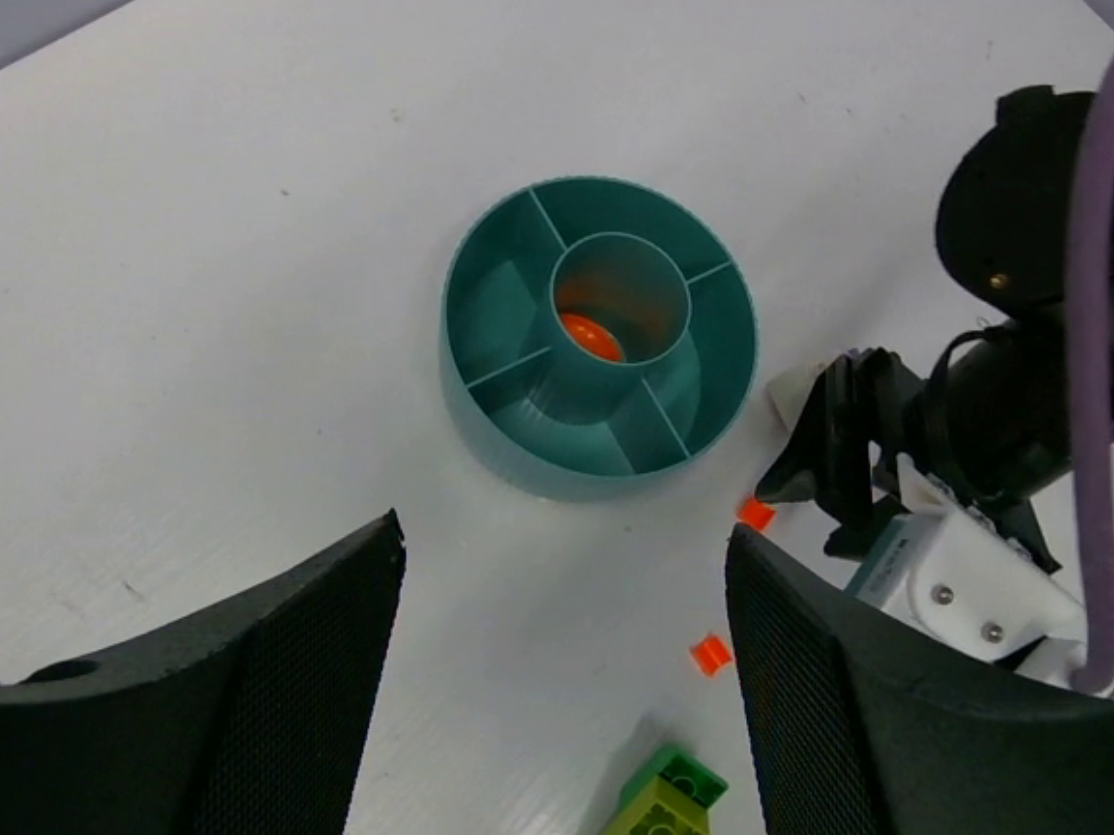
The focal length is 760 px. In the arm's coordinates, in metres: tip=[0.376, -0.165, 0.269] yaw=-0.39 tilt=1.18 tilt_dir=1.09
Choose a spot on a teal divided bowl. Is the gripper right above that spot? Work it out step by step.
Teal divided bowl: at (598, 316)
Spot straight below the gripper: (478, 616)
Error right in the image ≈ 0.051 m
Error up in the image ≈ 0.152 m
Image right, in the arm's axes = (cos(yaw), sin(yaw)) = (cos(-0.39), sin(-0.39)) = (0.925, -0.380)
Image up, in the arm's axes = (-sin(yaw), cos(yaw)) = (0.380, 0.925)
Move = error right × image right + error up × image up = 0.051 × (0.925, -0.380) + 0.152 × (0.380, 0.925) = (0.105, 0.121) m
Goal = tip + move = (0.376, -0.165) + (0.105, 0.121) = (0.481, -0.044) m
Distance to move = √(0.105² + 0.121²) = 0.160 m
Lined up (within 0.02 m)? 0.160 ≥ 0.02, so no
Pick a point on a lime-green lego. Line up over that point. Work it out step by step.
Lime-green lego: at (658, 832)
Spot straight below the gripper: (478, 616)
Error right in the image ≈ 0.085 m
Error up in the image ≈ -0.098 m
Image right, in the arm's axes = (cos(yaw), sin(yaw)) = (cos(-0.39), sin(-0.39)) = (0.925, -0.380)
Image up, in the arm's axes = (-sin(yaw), cos(yaw)) = (0.380, 0.925)
Move = error right × image right + error up × image up = 0.085 × (0.925, -0.380) + (-0.098) × (0.380, 0.925) = (0.041, -0.123) m
Goal = tip + move = (0.376, -0.165) + (0.041, -0.123) = (0.417, -0.288) m
Distance to move = √(0.041² + (-0.123)²) = 0.130 m
Lined up already (within 0.02 m)? 0.130 ≥ 0.02, so no
